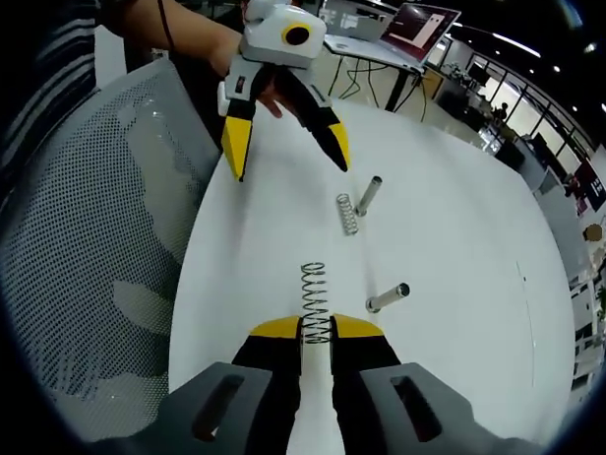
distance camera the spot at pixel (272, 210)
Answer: About 23.9 centimeters
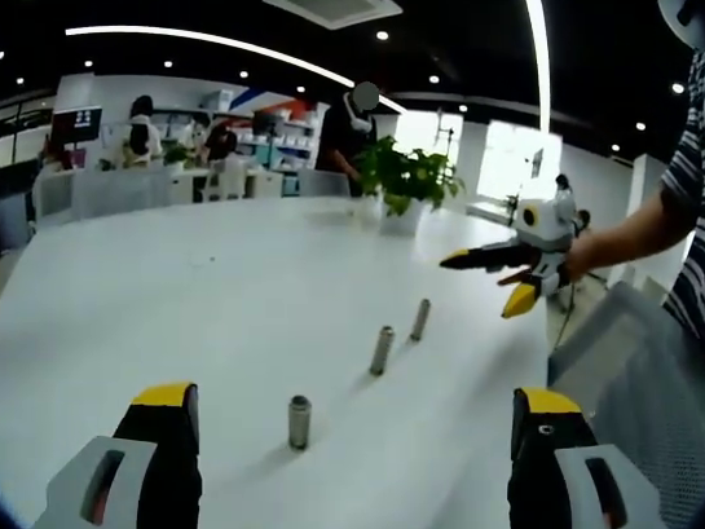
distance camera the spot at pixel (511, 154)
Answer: About 383.8 centimeters
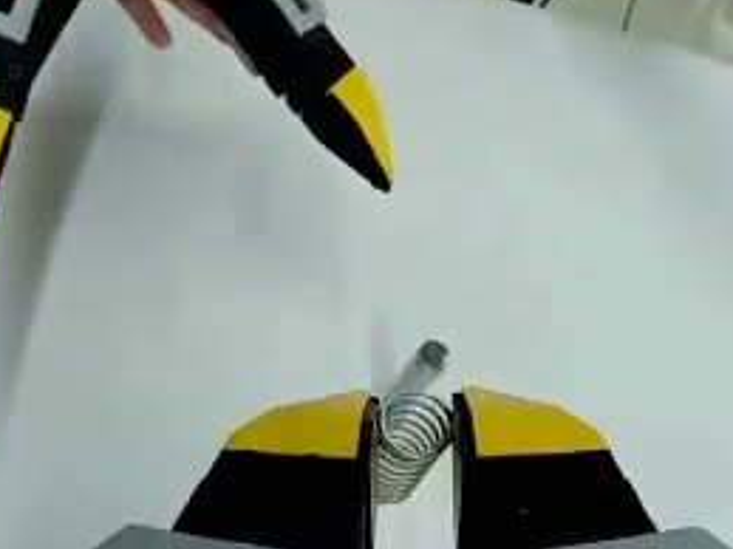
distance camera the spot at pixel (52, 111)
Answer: About 28.6 centimeters
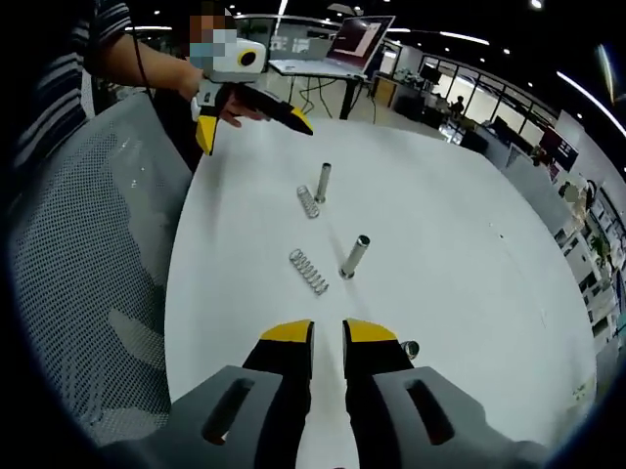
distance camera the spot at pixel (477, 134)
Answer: About 295.2 centimeters
